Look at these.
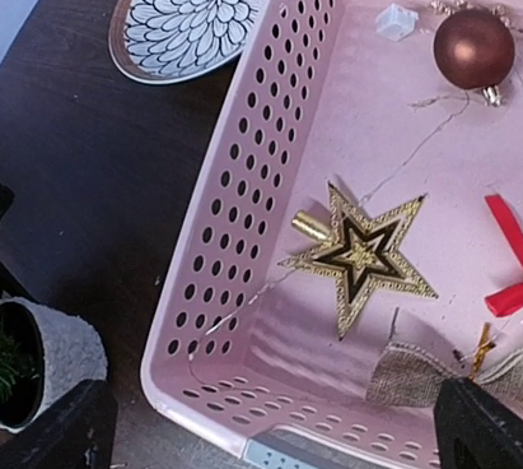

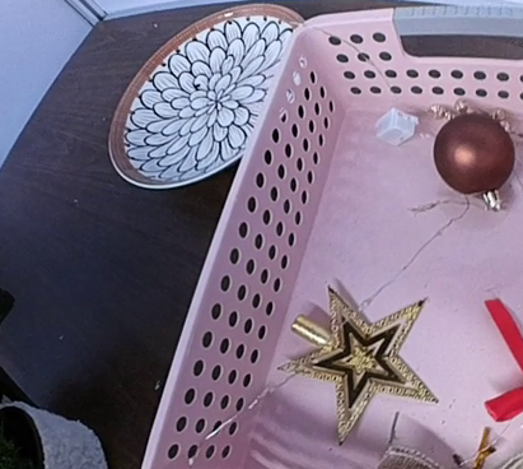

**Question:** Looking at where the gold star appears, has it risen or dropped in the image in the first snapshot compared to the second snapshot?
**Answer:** Risen

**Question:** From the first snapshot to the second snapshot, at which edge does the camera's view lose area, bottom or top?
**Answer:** Bottom

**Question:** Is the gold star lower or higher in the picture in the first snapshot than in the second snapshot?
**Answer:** Higher

